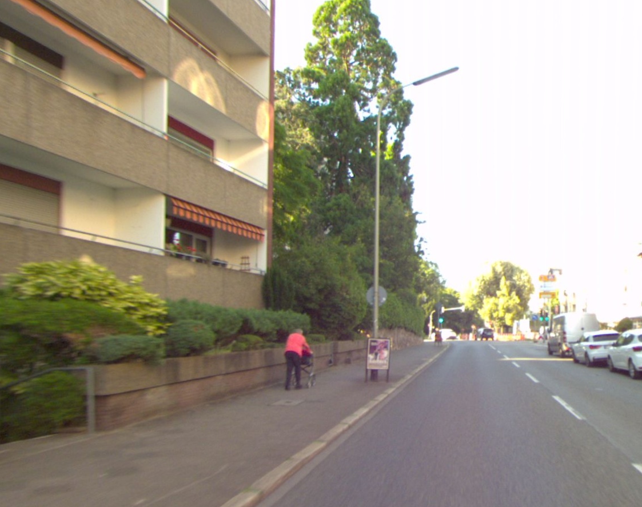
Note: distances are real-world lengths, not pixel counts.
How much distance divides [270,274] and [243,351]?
5.60m

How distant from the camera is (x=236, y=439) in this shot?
26.2 feet

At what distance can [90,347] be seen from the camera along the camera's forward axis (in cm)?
811

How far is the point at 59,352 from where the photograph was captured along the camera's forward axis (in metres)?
8.62

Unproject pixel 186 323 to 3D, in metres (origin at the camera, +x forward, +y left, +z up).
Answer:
(10.50, 2.29, -1.34)

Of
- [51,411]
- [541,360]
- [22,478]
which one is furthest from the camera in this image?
[541,360]

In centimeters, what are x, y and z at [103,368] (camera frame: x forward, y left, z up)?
(779, 272, -159)

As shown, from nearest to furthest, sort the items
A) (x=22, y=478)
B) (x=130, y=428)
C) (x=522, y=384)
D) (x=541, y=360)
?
(x=22, y=478), (x=130, y=428), (x=522, y=384), (x=541, y=360)

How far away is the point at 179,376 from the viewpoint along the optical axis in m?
9.58

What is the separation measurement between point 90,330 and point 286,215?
1816cm

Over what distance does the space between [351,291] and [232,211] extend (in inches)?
242

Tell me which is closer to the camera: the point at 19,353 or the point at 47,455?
the point at 47,455

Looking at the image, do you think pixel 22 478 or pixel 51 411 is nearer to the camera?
pixel 22 478

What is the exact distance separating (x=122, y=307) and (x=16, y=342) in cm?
166

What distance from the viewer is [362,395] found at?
12.4 meters

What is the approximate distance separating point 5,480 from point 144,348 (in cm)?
260

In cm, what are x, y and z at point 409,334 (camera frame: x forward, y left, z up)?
(3879, -674, -609)

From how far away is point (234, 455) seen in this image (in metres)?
7.03

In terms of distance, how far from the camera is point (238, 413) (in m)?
10.1

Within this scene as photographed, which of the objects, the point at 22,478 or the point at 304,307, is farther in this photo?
the point at 304,307

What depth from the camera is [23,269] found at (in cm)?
1093

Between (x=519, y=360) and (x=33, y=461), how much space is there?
801 inches

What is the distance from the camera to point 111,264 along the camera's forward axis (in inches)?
494
